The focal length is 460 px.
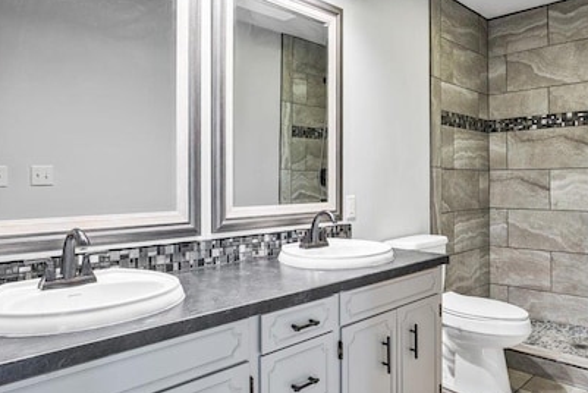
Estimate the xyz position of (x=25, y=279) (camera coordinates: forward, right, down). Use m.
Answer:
(1.49, -0.85, 0.26)

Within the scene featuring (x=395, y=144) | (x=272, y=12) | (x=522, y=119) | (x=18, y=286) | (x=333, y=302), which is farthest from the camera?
(x=522, y=119)

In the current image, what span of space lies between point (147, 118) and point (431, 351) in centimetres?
165

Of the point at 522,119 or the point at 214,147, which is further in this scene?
the point at 522,119

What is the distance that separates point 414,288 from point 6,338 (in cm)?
156

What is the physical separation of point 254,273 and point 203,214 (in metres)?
0.33

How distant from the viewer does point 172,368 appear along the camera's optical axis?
1.25 meters

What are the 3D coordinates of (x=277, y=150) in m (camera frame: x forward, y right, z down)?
(2.24, -0.08, -0.23)

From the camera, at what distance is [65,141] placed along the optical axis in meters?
1.59

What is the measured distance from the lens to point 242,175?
2.10 meters

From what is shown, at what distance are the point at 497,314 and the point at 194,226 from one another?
5.57ft

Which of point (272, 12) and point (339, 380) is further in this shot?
point (272, 12)

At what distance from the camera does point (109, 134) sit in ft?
5.55

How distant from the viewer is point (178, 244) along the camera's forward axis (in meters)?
1.86

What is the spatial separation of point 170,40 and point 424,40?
192 centimetres

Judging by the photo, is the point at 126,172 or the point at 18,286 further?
the point at 126,172

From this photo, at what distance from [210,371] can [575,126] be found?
3.21 metres

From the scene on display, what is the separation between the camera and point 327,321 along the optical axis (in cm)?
171

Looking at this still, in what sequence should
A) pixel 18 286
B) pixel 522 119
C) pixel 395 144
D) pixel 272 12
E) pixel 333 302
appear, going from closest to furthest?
pixel 18 286 → pixel 333 302 → pixel 272 12 → pixel 395 144 → pixel 522 119

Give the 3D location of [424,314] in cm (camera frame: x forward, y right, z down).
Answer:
(216, 60, 54)

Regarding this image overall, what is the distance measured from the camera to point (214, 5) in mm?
1943

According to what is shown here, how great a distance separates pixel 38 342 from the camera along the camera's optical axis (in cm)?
107

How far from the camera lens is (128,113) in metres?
1.73
